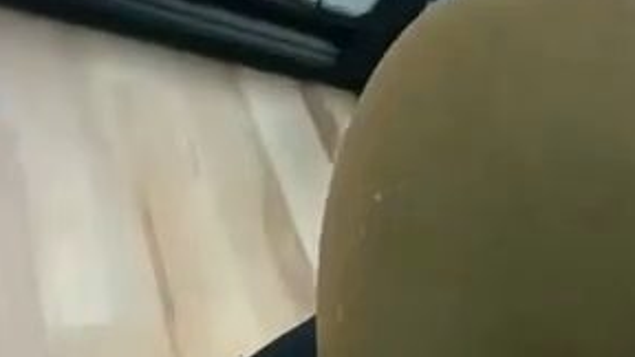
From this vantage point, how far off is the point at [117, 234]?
The camera's distance to the point at [117, 234] comes out to 33.2 cm.

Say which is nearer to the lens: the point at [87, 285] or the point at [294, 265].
Of the point at [87, 285] and the point at [294, 265], nearest the camera position is the point at [87, 285].

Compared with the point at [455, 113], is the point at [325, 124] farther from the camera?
yes

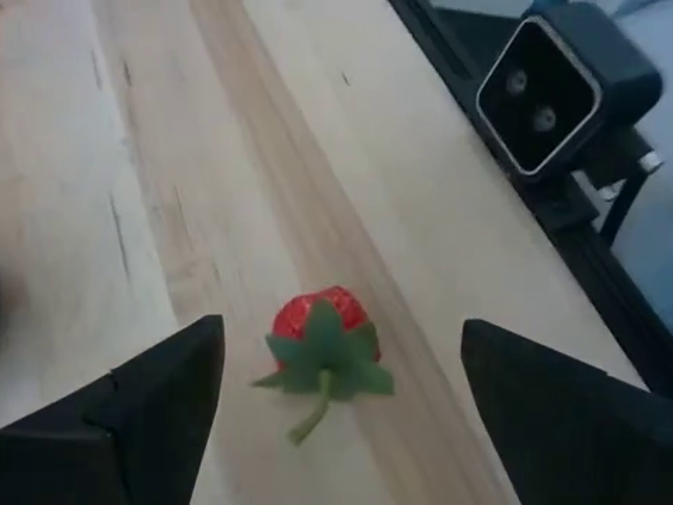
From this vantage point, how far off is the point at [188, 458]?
The camera's distance to the point at [188, 458] comes out to 8.1 cm.

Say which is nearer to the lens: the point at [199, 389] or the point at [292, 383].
Of the point at [199, 389] and the point at [292, 383], nearest the camera position is the point at [199, 389].

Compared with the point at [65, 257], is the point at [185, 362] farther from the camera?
no

